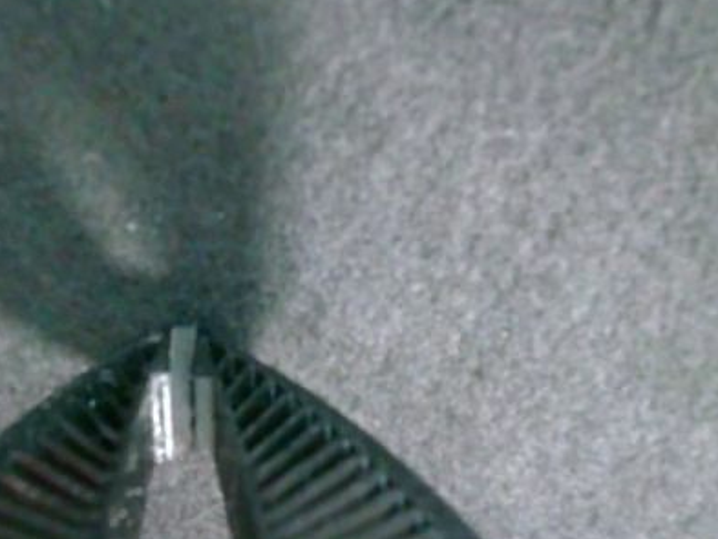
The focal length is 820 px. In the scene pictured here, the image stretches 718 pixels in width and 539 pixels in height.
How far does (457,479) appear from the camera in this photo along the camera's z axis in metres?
0.165

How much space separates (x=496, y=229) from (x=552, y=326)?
0.022 meters

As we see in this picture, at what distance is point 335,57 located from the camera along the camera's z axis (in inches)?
5.00

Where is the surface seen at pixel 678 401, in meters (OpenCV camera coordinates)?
(0.059, 0.024, 0.160)

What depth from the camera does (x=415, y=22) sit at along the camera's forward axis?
0.413 feet

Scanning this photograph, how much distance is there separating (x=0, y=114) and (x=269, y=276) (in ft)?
0.169

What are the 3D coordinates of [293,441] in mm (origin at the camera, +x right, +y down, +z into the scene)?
(-8, 22, 105)

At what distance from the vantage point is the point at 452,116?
0.133m

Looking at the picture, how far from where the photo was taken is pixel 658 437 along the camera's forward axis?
163 mm

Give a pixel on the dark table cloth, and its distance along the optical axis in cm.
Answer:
(561, 134), 13.5 cm

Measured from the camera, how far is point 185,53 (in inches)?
4.92

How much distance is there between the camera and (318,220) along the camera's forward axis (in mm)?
139

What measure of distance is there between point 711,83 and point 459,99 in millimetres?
39

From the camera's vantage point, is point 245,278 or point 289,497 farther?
point 245,278

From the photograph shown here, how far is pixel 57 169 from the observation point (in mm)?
131

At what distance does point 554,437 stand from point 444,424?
0.82 inches

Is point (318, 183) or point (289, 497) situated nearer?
point (289, 497)
